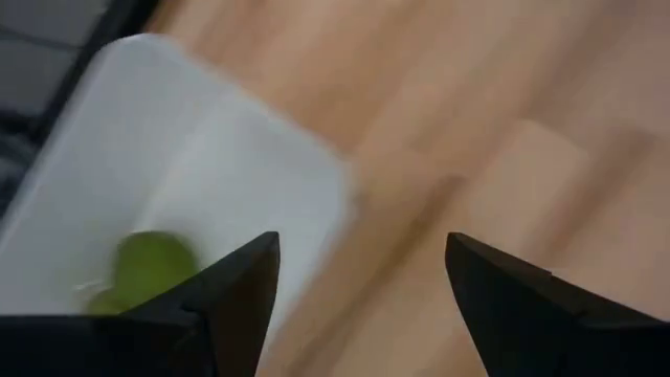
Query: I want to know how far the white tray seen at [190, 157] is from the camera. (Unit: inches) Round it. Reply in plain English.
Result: It's 9 inches away.
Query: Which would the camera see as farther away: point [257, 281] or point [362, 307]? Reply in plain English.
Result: It would be point [362, 307].
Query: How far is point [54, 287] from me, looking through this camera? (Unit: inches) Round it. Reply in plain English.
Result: Close to 8 inches.
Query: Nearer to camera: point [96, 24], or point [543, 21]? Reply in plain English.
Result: Point [543, 21], by the look of it.
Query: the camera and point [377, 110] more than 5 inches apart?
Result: Yep.
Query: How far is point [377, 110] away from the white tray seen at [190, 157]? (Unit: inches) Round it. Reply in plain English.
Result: About 5 inches, straight-line.
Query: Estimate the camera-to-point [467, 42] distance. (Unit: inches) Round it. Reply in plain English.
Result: Roughly 8 inches from the viewpoint.
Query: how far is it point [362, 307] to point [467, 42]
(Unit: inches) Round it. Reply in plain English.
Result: About 7 inches, straight-line.
